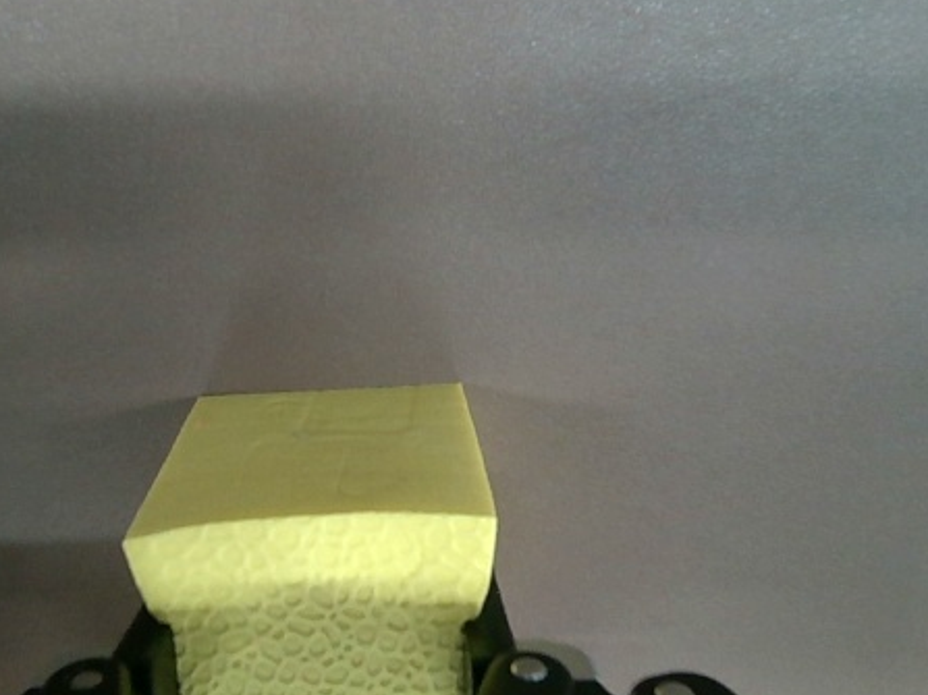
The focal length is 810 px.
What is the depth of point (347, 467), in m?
0.14
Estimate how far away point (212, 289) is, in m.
0.18
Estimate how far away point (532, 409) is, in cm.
18.4
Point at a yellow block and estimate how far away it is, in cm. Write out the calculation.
Location: (308, 542)
Endpoints: (149, 606), (487, 589)
Size in the image = sqrt((487 - 149)^2 + (606 - 589)^2) = 338 px
True size ≈ 5.3 cm
Depth = focal length * true size / size in the image = 810 * 5.3 / 338 = 12.7 cm
